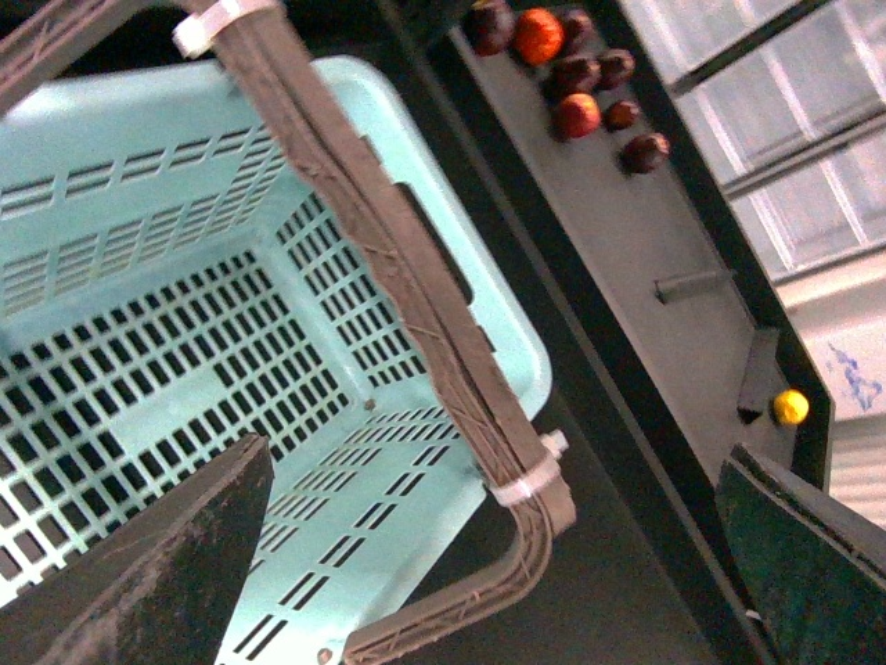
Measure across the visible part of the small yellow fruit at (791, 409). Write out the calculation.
Physical size ≈ 7.8 cm
Edge pixels: (791, 389), (791, 424)
Size in pixels = 424 − 389 = 35 px
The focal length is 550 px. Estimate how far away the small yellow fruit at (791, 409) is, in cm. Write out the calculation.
Depth = focal length × physical size / size in pixels = 550 × 7.8 / 35 = 122.6 cm
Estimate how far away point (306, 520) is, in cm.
38.4
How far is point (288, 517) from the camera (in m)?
0.400
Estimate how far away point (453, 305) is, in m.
0.213
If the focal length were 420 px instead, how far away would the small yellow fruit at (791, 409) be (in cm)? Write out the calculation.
Depth = focal length × physical size / size in pixels = 420 × 7.8 / 35 = 93.6 cm
